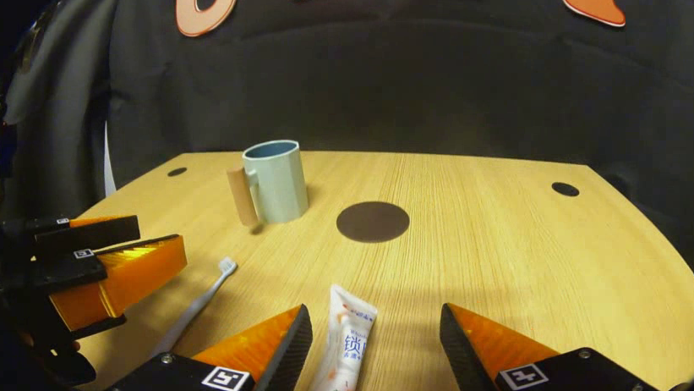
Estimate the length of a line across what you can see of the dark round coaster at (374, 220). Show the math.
Actual size ≈ 9.0 cm
Edge pixels: (336, 222), (408, 222)
Size in the image = 408 − 336 = 72 px
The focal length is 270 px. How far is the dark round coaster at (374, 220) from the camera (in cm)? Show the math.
Depth = focal length × actual size / size in the image = 270 × 9.0 / 72 = 33.8 cm
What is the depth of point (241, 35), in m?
0.44
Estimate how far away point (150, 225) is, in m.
0.35
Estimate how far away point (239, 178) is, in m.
0.28
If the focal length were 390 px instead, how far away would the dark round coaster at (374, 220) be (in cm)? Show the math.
Depth = focal length × actual size / size in the image = 390 × 9.0 / 72 = 48.8 cm
